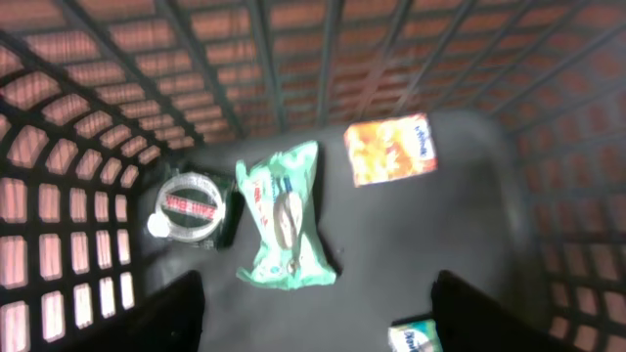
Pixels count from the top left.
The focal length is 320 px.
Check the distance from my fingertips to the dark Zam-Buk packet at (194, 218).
About 20.2 cm.

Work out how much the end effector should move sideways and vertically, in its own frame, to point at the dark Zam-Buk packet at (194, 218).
10.3 cm to the left, 7.8 cm down.

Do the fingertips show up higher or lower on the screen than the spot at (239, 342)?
Higher.

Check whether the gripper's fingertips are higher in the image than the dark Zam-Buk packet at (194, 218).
No.

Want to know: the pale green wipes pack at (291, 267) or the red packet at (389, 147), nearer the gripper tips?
The pale green wipes pack.

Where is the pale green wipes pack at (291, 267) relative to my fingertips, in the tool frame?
1.9 cm to the left, 10.9 cm down, 13.0 cm forward.

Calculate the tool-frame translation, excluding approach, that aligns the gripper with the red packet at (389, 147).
6.6 cm to the right, 2.8 cm down.

